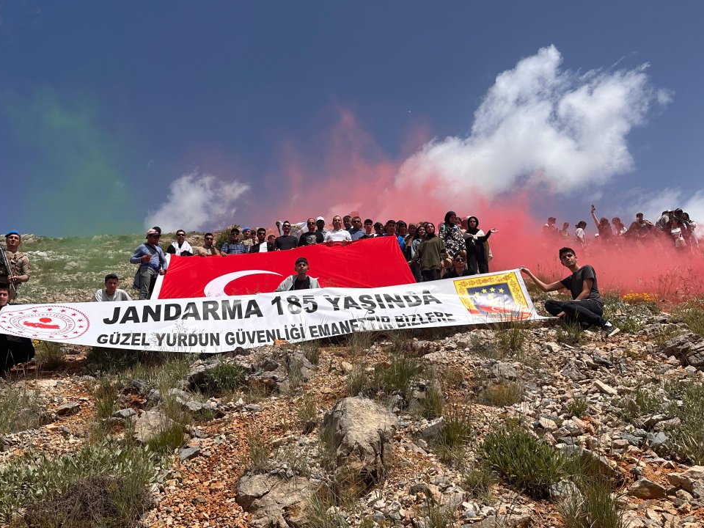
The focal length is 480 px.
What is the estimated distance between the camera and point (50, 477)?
3592 mm

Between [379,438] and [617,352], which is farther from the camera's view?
[617,352]

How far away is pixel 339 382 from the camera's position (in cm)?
608

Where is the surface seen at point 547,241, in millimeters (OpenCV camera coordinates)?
(6871, -786, 17719)

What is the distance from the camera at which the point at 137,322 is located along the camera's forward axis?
23.8 feet

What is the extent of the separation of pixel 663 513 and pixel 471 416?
1659mm

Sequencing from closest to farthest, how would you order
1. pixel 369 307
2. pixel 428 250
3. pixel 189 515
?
pixel 189 515, pixel 369 307, pixel 428 250

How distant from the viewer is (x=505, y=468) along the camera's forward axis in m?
4.02

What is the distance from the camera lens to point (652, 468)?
4177 mm

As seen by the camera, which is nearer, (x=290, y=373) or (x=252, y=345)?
(x=290, y=373)

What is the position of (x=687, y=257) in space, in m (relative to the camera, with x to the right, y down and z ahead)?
(9.49, -0.17, 14.55)

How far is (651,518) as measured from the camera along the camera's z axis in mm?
3535

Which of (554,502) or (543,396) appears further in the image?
(543,396)

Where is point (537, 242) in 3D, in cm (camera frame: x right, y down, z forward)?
(662, -77, 1792)

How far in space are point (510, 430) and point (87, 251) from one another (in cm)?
2747

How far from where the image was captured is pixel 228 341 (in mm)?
7344

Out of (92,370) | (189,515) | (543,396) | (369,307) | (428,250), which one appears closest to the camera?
(189,515)

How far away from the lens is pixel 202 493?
3817 mm

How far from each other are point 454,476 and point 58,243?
116ft

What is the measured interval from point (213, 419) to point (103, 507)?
1.74 meters

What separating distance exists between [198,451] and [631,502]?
3541 millimetres

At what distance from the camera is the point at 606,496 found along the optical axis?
353 cm

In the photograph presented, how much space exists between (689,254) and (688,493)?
13176mm
